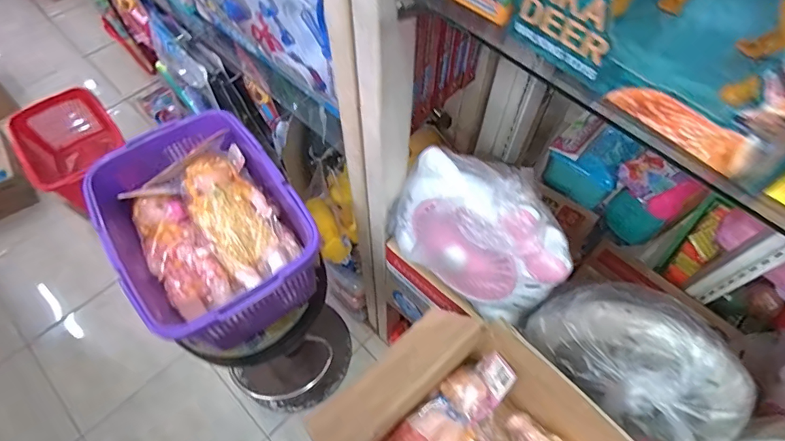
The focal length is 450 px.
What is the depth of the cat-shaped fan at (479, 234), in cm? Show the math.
Edges: (409, 171), (559, 284)
Physical span ≈ 27.6 cm
Apparent span = √((559 - 409)² + (284 - 171)²) = 188 px
Distance from the camera = focal length · physical span / apparent span = 450 · 27.6 / 188 = 66.1 cm
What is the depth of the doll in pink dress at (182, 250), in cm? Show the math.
Edges: (142, 197), (211, 308)
Physical span ≈ 23.3 cm
Apparent span = √((211 - 142)² + (308 - 197)²) = 131 px
Distance from the camera = focal length · physical span / apparent span = 450 · 23.3 / 131 = 80.0 cm
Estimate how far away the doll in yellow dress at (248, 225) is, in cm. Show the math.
Edges: (199, 157), (274, 274)
Physical span ≈ 25.8 cm
Apparent span = √((274 - 199)² + (274 - 157)²) = 139 px
Distance from the camera = focal length · physical span / apparent span = 450 · 25.8 / 139 = 83.5 cm
